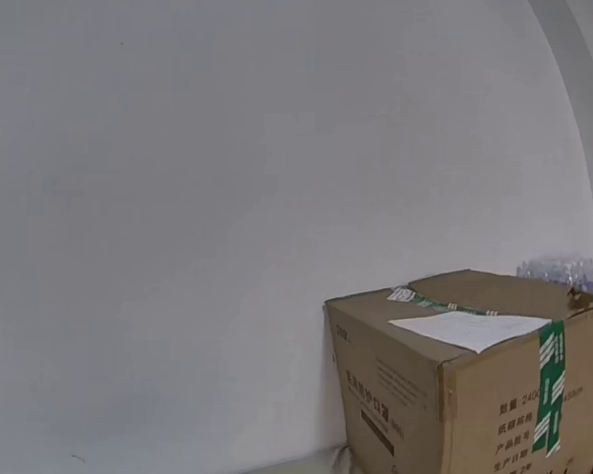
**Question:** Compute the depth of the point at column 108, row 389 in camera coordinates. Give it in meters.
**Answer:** The depth is 0.937 meters.

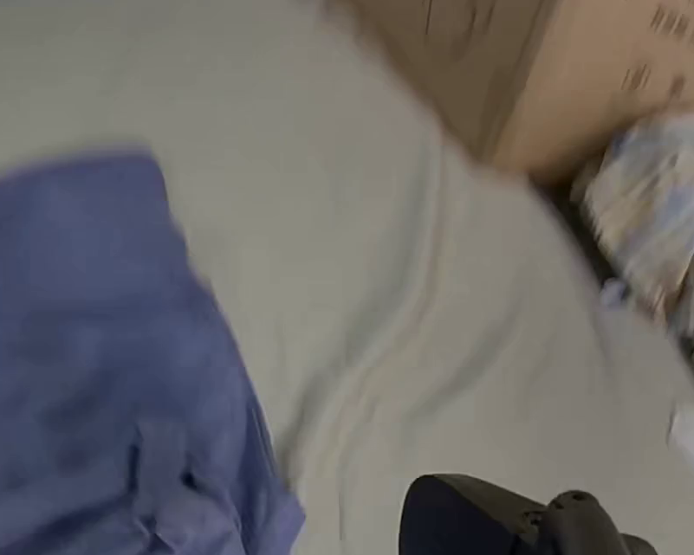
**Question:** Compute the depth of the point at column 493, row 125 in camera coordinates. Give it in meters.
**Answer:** The depth is 0.464 meters.

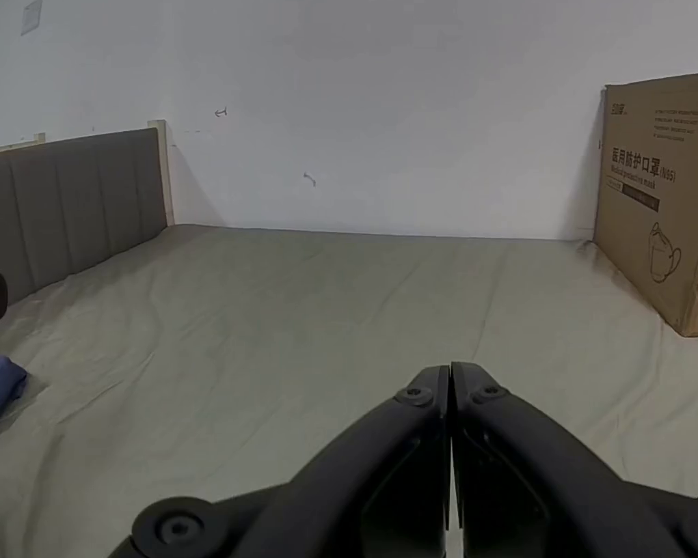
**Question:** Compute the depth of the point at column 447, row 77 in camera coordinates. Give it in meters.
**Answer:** The depth is 0.979 meters.

